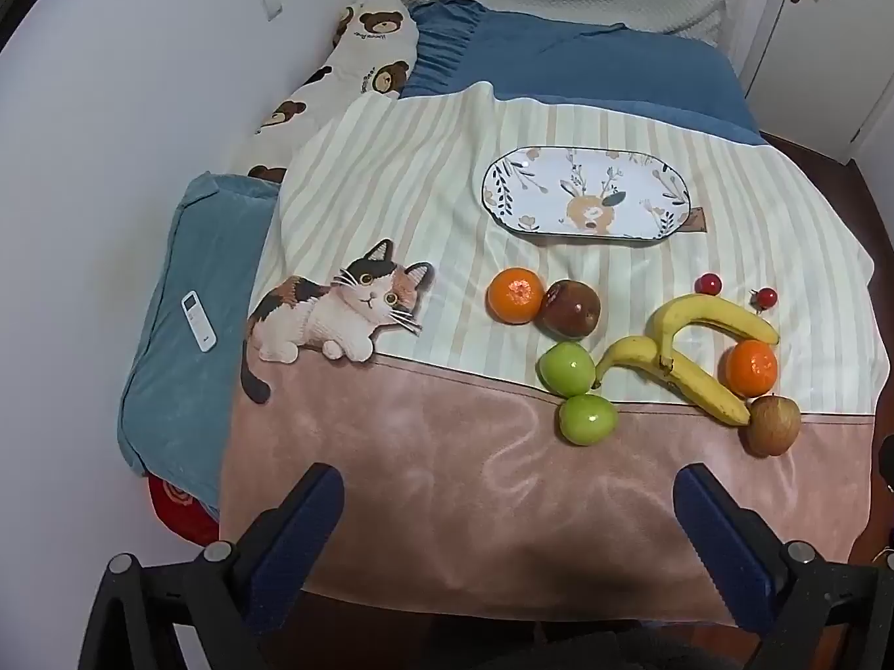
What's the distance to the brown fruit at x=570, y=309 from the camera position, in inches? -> Looks like 16.7 inches.
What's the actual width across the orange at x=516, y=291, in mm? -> Just about 61 millimetres.
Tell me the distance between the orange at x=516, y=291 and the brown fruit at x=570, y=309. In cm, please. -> Looks like 6.4 centimetres.
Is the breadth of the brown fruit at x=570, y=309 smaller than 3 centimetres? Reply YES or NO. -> NO
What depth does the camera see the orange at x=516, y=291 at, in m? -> 0.442 metres from the camera.
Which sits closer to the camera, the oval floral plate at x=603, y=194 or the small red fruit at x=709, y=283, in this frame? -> That would be the small red fruit.
